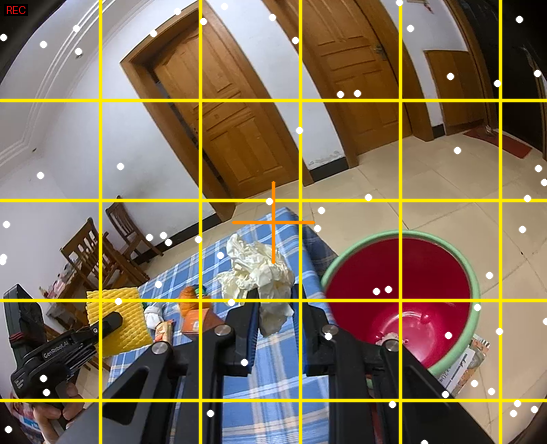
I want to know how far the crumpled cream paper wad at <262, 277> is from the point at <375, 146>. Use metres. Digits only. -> 2.17
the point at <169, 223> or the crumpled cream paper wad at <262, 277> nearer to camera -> crumpled cream paper wad at <262, 277>
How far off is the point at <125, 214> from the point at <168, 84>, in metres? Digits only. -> 1.51
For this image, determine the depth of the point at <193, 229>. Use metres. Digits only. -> 2.20
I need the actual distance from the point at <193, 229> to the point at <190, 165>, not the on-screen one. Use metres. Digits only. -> 0.74
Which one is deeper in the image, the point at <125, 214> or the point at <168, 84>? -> point at <125, 214>
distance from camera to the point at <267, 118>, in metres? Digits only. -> 1.66
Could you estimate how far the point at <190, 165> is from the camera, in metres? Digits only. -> 1.75
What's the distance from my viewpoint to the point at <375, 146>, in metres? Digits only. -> 1.78
